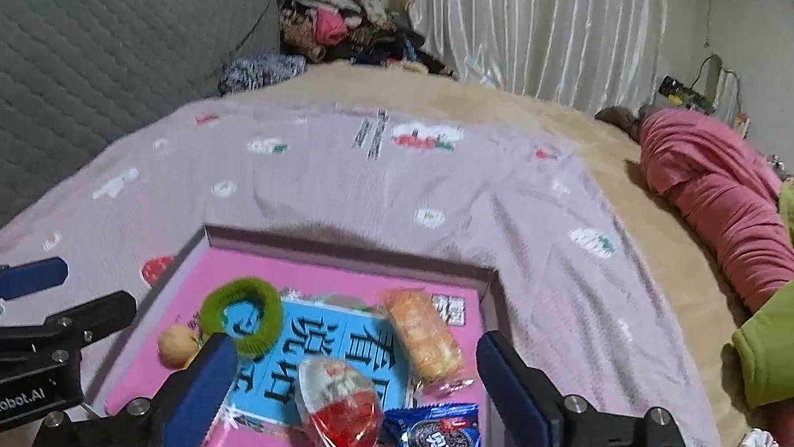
Query: Guess how far the orange biscuit pack is from the lens. Give it in cm. Tell me briefly.
Result: 24.2 centimetres or so.
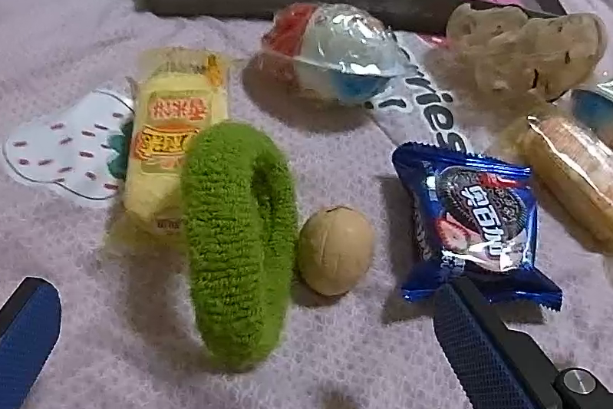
Query: Guess how far the walnut is from the lens. Give it in cm. Tell me briefly.
Result: 16.6 centimetres or so.
